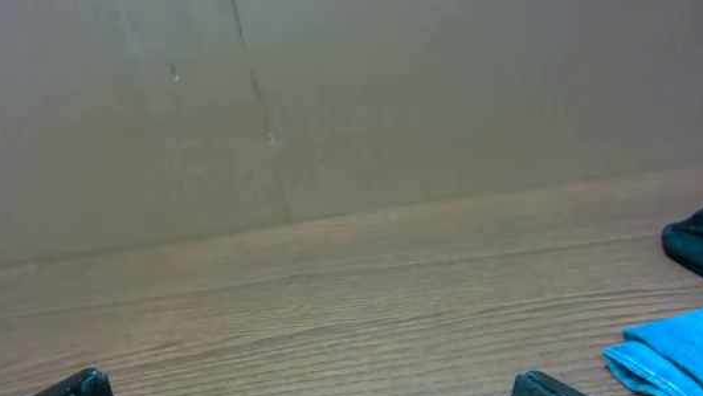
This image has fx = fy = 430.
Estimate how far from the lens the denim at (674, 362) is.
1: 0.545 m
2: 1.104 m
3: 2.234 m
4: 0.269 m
4: 0.269 m
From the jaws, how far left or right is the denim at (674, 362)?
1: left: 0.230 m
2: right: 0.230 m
2: right: 0.230 m
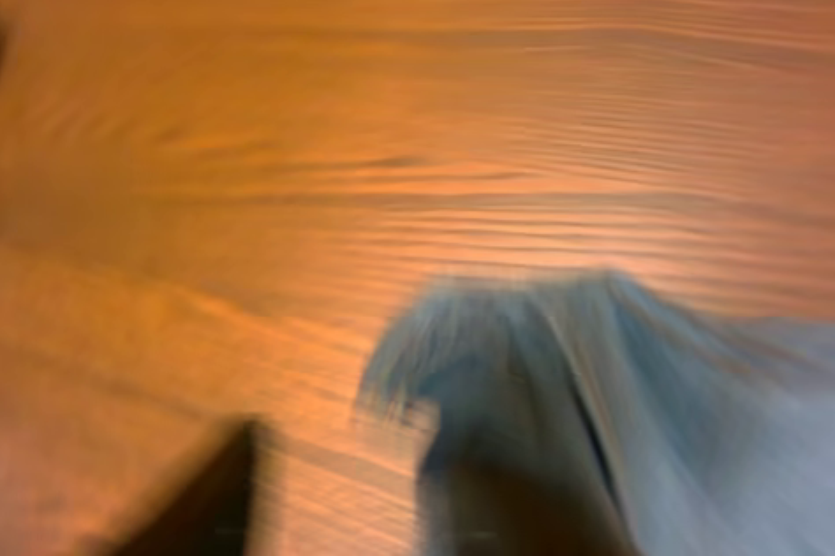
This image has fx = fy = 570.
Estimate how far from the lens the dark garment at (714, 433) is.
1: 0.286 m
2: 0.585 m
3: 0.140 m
1: 0.286 m
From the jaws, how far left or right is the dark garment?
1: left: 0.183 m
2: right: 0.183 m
2: right: 0.183 m
